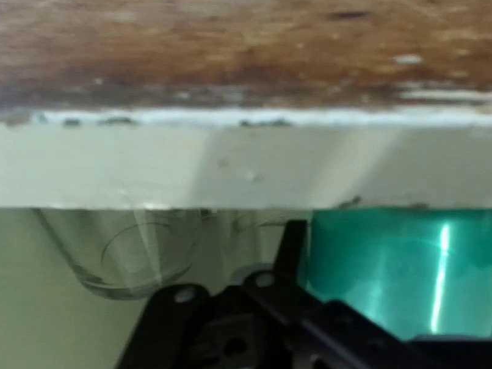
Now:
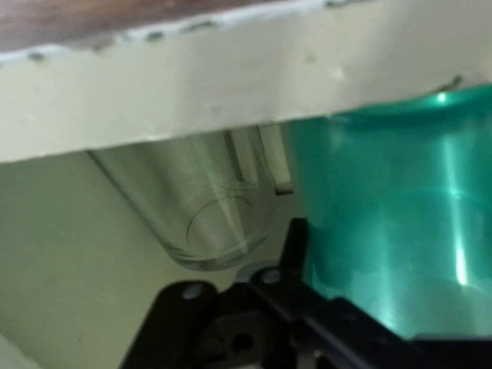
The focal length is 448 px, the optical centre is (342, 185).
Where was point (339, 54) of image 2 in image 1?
[250, 164]
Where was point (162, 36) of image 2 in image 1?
[79, 124]
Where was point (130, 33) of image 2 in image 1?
[47, 115]
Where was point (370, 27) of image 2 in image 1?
[281, 147]
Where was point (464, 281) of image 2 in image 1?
hidden
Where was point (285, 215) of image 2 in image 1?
[209, 249]
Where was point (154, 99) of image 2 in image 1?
[64, 174]
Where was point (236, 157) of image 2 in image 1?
hidden
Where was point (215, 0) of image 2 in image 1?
[142, 89]
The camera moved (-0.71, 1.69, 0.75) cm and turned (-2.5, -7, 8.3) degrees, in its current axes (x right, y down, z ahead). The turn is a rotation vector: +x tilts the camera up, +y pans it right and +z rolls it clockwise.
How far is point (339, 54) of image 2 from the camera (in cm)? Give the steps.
Same point in image 1: (250, 164)
Lens distortion: small
Without the rotation = (250, 164) rotated by (2.5, 7, -8.3) degrees = (302, 154)
Shift in y = 154 - 54 = 100 px
Pixels from centre = 154 - 185 = -31 px
Depth = (focal length * move down - pixels from centre * move ahead) / shift = (448 * 1.69 - (-31) * 0.75) / 100 = (757.12 - (-23.25)) / 100 = 780.37 / 100 = 7.8 cm
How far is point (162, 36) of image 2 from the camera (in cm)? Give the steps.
Same point in image 1: (79, 124)
Lens distortion: small
Without the rotation = (79, 124) rotated by (2.5, 7, -8.3) degrees = (140, 141)
Shift in y = 141 - 36 = 105 px
Pixels from centre = 141 - 185 = -44 px
Depth = (focal length * move down - pixels from centre * move ahead) / shift = (448 * 1.69 - (-44) * 0.75) / 105 = (757.12 - (-33)) / 105 = 790.12 / 105 = 7.5 cm
